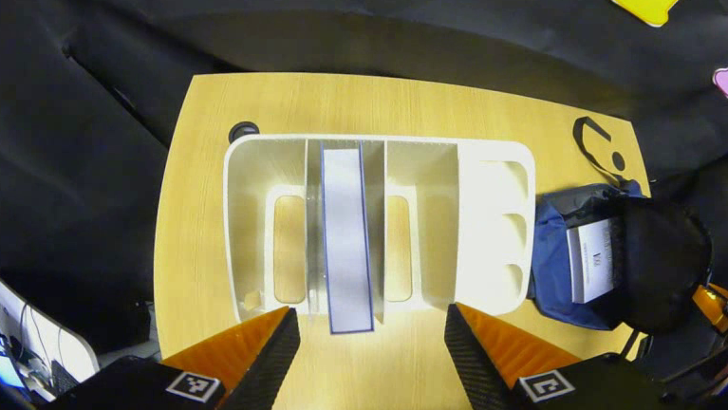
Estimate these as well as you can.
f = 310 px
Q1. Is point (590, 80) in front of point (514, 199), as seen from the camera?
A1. Nope

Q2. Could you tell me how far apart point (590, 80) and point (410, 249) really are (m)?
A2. 0.509

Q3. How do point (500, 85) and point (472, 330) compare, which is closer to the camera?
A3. point (472, 330)

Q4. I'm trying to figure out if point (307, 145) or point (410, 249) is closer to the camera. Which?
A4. point (307, 145)

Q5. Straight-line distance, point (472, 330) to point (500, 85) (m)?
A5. 0.562

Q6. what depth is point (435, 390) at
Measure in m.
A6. 0.416

